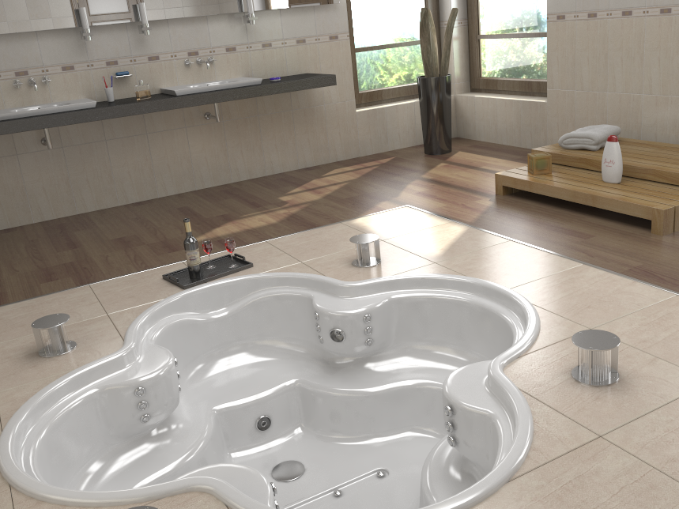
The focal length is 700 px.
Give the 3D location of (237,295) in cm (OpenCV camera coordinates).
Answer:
(-51, 20, 351)

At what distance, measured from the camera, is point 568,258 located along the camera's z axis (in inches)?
132

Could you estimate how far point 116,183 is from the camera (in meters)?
5.30

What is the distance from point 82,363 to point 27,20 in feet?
9.62

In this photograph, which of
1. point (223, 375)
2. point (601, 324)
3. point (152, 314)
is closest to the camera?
point (601, 324)

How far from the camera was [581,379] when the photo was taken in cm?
228

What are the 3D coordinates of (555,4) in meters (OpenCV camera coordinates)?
(1.62, -1.88, 5.23)

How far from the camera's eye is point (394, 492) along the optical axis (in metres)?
2.84

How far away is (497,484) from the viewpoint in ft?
5.97

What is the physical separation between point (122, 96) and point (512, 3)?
129 inches

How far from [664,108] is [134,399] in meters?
3.82

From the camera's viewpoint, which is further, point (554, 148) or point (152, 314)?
point (554, 148)

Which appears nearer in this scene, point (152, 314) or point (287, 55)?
point (152, 314)

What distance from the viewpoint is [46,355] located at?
2896 millimetres

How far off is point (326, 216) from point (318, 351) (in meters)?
1.27

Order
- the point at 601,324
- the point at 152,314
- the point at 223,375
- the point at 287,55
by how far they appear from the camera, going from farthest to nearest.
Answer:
the point at 287,55 → the point at 223,375 → the point at 152,314 → the point at 601,324

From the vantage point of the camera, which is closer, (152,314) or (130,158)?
(152,314)

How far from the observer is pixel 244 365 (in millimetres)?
3481

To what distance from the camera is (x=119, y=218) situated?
497 cm

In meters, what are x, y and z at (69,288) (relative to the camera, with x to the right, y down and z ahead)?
(-1.40, 0.17, 3.67)

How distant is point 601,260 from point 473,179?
6.14 ft

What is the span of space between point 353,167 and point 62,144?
224cm

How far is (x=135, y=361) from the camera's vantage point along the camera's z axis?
9.41ft
